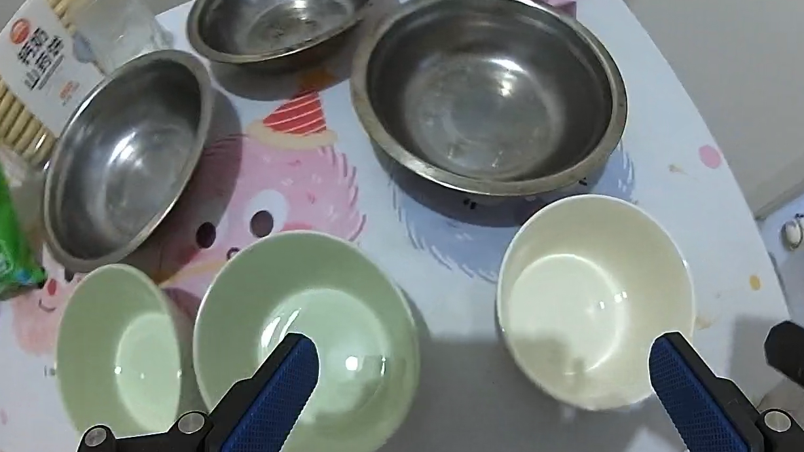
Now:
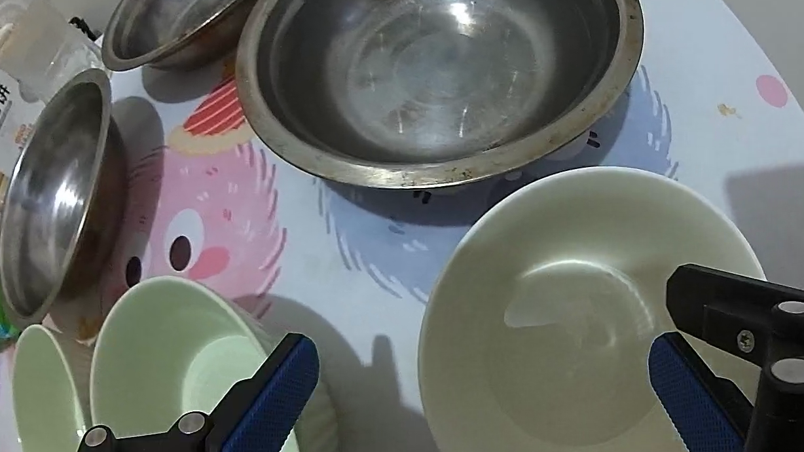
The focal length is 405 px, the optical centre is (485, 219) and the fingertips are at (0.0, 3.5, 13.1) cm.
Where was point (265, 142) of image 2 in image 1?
[375, 144]
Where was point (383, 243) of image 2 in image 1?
[442, 232]
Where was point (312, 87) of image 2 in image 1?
[394, 111]
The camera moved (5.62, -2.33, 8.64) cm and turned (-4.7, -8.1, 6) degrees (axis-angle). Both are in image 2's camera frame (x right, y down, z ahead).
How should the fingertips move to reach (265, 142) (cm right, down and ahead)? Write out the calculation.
Same point in image 1: (375, 144)
Lens distortion: too large to triangulate
Depth ≈ 14.1 cm
Right of the camera ≈ -8.7 cm
Down from the camera ≈ -3.1 cm
Offset = (right, down, depth) - fingertips = (-8.7, -3.1, 14.1) - (0.0, 3.5, 13.1) = (-8.7, -6.6, 1.0) cm
Between the fingers? no
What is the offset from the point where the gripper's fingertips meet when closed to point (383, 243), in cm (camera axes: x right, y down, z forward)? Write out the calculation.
Same point in image 1: (442, 232)
Lens distortion: small
Without the rotation = (442, 232) rotated by (4.7, 8.1, -6) degrees = (499, 200)
Disparity in x = 499 - 383 = 116 px
Pixels from centre = 499 - 485 = 14 px
Depth = (focal length * move right - pixels from centre * move ahead) / disparity = (405 * 5.62 - 14 * 8.64) / 116 = (2276.1 - 120.96) / 116 = 2155.14 / 116 = 18.6 cm
Right of the camera = (x - centre x) * depth / focal length = (383 - 485) * 18.6 / 405 = -4.7 cm
Down from the camera = (y - centre y) * depth / focal length = (243 - 219) * 18.6 / 405 = 1.1 cm
Offset = (right, down, depth) - fingertips = (-4.7, 1.1, 18.6) - (0.0, 3.5, 13.1) = (-4.7, -2.4, 5.5) cm
Between the fingers? no
